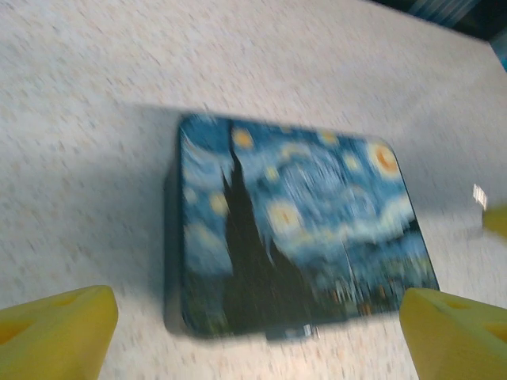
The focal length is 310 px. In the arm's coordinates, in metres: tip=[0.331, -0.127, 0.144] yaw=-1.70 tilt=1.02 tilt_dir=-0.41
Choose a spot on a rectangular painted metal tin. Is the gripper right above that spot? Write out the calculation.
Rectangular painted metal tin: at (293, 237)
Where the gripper would land: (204, 319)
Offset right in the image ≈ 0.047 m
Offset up in the image ≈ 0.046 m
Image right, in the arm's axes = (cos(yaw), sin(yaw)) = (cos(-1.70), sin(-1.70)) = (-0.129, -0.992)
Image up, in the arm's axes = (-sin(yaw), cos(yaw)) = (0.992, -0.129)
Move = offset right × image right + offset up × image up = 0.047 × (-0.129, -0.992) + 0.046 × (0.992, -0.129) = (0.040, -0.053) m
New position = tip + move = (0.331, -0.127) + (0.040, -0.053) = (0.371, -0.180) m
Distance to move = √(0.040² + (-0.053)²) = 0.066 m
Lined up (within 0.02 m)? 0.066 ≥ 0.02, so no
